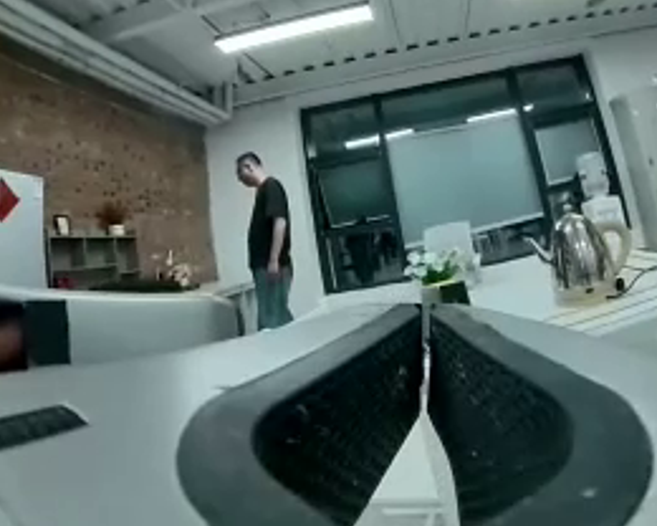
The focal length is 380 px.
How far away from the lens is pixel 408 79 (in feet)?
12.84

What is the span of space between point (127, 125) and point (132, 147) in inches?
8.12

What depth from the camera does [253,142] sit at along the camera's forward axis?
4.35m

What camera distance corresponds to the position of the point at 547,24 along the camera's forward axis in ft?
10.32

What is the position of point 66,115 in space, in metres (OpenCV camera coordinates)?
(-2.031, -0.946, 2.640)

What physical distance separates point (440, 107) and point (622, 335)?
12.862 feet

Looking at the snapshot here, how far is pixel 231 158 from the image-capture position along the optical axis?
4443 millimetres

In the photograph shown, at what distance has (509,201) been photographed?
3938mm

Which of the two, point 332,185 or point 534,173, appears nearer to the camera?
point 534,173

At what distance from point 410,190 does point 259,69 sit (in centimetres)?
215.4

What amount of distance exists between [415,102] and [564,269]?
148.68 inches

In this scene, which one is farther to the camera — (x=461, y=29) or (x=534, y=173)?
(x=534, y=173)

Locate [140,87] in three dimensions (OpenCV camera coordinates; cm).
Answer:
(-170.0, -138.4, 307.1)

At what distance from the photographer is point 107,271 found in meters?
3.00

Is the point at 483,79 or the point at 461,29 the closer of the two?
the point at 461,29

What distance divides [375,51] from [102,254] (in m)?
3.17

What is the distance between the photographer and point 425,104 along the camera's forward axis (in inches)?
159.50

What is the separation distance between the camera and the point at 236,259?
4.56 m

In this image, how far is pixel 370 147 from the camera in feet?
14.09

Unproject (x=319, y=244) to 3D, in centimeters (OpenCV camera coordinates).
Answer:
(-10.4, -20.7, 449.9)

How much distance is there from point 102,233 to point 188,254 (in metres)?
1.23
